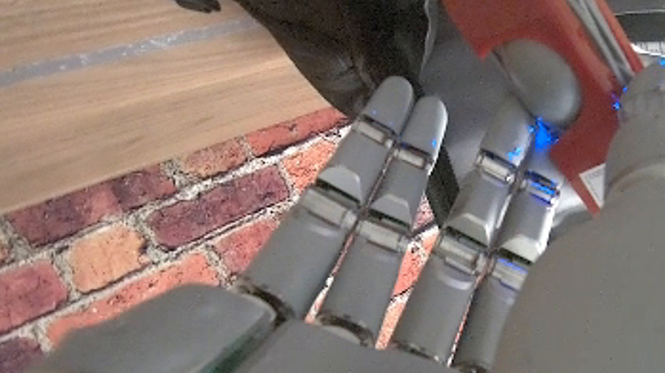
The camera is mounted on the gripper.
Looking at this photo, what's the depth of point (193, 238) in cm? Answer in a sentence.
The camera is 67.5 cm from point (193, 238).
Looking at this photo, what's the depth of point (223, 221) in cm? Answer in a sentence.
The camera is 68.8 cm from point (223, 221).
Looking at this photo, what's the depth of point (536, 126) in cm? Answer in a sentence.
The camera is 12.9 cm from point (536, 126).
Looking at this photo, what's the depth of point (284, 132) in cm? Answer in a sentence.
The camera is 74.2 cm from point (284, 132).
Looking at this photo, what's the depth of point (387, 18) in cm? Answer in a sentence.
The camera is 28.9 cm from point (387, 18).
